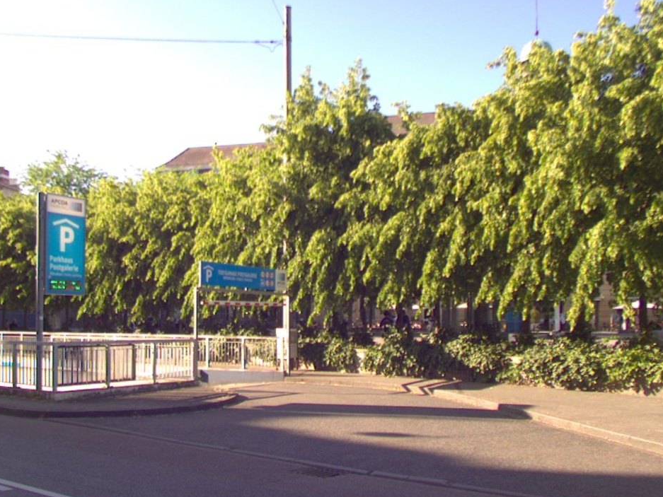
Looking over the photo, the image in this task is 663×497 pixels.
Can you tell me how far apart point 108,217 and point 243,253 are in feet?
25.2

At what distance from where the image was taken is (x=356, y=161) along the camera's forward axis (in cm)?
2031

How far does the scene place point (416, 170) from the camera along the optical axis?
17992mm

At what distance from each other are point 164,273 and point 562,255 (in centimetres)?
1375

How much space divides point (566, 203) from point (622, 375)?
339 cm

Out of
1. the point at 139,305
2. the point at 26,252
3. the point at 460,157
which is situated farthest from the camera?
the point at 26,252

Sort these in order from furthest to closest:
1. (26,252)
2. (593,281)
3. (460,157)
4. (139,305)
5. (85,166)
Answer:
1. (85,166)
2. (26,252)
3. (139,305)
4. (460,157)
5. (593,281)

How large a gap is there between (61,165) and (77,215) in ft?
129

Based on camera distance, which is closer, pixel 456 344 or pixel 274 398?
pixel 274 398

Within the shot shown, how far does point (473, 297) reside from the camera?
663 inches

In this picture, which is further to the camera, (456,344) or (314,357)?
(314,357)

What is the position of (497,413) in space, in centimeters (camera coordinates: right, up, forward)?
(277, -274, 1238)

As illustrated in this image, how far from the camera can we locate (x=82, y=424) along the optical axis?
10703 mm

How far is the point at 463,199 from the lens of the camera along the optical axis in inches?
667

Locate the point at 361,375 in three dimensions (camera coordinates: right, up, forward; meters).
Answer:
(0.81, -3.43, 19.74)

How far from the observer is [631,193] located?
14.1 m

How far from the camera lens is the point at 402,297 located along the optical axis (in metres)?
17.7

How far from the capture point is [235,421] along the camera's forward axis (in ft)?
37.0

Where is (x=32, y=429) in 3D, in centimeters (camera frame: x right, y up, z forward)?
(-451, -266, 1001)

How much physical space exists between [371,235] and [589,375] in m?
6.01

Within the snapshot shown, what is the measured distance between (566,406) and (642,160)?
14.8ft

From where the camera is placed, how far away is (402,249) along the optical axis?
17.2 metres

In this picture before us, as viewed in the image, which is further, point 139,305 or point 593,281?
point 139,305
